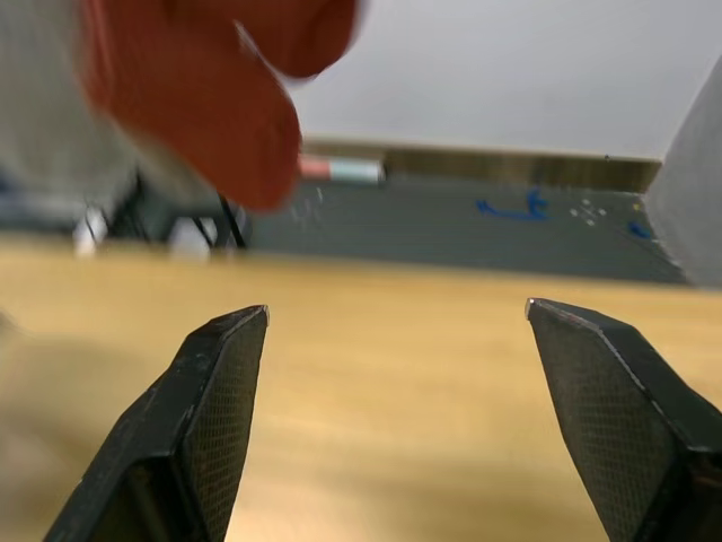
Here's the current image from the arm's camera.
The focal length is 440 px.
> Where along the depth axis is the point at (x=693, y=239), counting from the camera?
34.7 inches
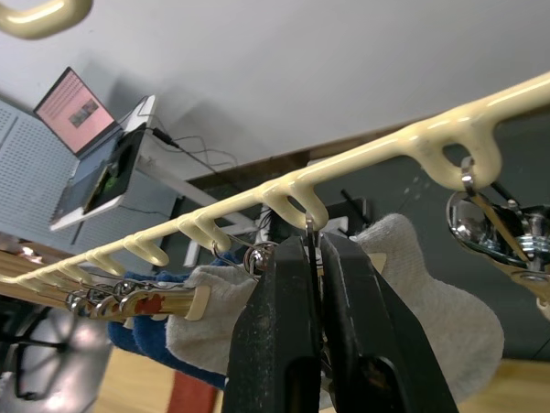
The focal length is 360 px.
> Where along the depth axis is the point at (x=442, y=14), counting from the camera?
31.6 inches
